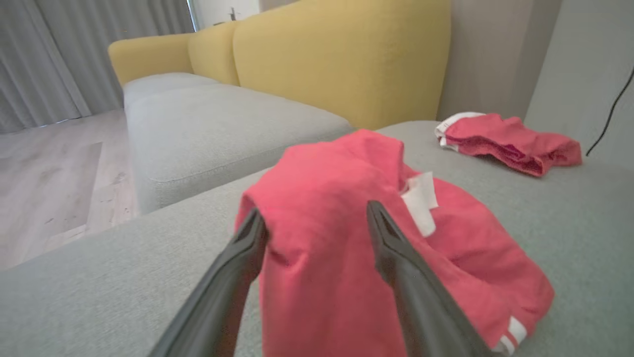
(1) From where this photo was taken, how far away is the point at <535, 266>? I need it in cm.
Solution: around 14.8 cm
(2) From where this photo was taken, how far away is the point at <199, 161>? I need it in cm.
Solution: around 49.0 cm
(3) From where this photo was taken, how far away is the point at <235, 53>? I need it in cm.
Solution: around 135.9 cm
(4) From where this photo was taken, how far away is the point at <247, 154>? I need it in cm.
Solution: around 52.4 cm
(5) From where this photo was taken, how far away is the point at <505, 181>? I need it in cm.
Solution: around 29.6 cm
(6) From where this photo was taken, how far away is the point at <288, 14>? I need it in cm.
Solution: around 88.3 cm
